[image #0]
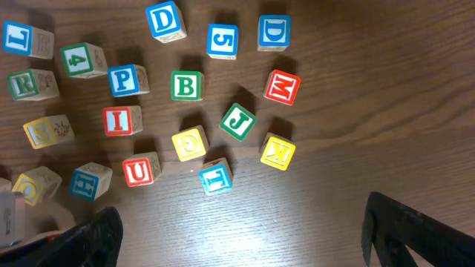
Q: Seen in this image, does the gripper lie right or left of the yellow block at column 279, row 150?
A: left
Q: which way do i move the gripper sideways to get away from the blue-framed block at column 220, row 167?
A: right
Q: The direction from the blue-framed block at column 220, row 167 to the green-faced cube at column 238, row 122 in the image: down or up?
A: up
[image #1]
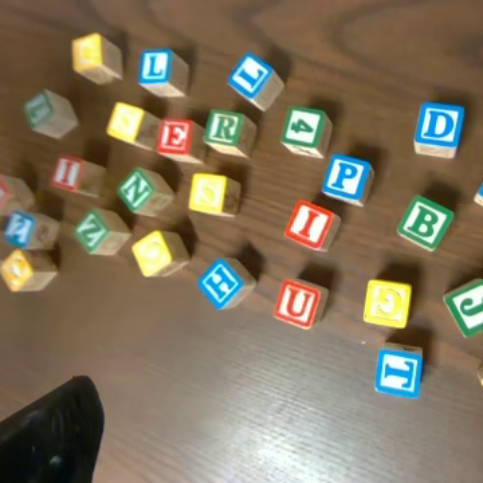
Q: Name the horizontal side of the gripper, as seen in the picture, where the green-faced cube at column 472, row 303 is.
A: right
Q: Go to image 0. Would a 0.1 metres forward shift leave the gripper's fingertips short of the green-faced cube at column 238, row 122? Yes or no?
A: yes
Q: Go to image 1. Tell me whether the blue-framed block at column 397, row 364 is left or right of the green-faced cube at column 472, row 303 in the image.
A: left
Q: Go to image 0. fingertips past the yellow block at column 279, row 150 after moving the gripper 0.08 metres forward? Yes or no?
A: no
